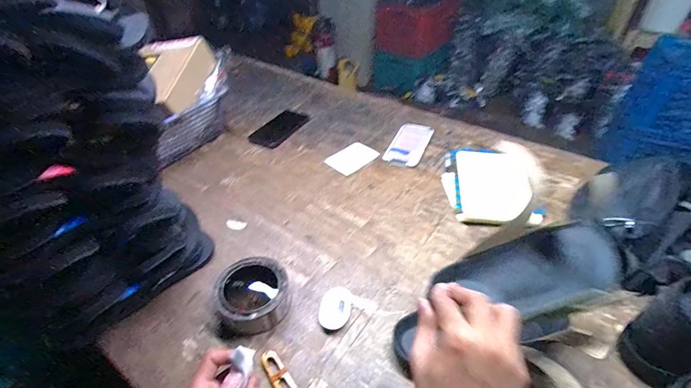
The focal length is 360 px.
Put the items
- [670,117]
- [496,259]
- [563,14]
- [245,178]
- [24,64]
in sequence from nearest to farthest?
[24,64], [496,259], [245,178], [670,117], [563,14]

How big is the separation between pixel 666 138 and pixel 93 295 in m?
2.176

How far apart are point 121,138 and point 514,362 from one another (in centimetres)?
49.2

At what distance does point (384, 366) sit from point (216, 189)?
491mm

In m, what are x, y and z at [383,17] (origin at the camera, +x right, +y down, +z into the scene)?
(0.226, -1.053, 2.167)

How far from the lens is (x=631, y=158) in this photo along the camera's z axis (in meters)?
1.779

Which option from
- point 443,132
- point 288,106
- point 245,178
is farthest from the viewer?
point 288,106

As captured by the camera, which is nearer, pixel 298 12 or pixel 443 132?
pixel 443 132

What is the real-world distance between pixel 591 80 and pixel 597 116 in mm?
193

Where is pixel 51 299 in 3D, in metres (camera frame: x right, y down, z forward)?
(-0.374, 0.135, 0.463)

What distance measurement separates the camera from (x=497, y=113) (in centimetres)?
212.2

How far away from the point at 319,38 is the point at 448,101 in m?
0.923

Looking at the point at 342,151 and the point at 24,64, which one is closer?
the point at 24,64

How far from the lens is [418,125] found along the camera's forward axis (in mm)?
900

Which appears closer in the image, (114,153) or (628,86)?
(114,153)

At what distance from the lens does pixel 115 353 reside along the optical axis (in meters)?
0.497

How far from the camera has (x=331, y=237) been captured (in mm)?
646

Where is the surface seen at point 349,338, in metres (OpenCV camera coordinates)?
(0.006, 0.201, 0.506)

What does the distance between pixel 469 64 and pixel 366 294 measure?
6.843 ft

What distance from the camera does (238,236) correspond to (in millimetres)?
659

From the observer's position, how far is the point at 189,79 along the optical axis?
801mm

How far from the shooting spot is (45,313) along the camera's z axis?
1.510ft

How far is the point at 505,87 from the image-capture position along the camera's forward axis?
213.2 centimetres
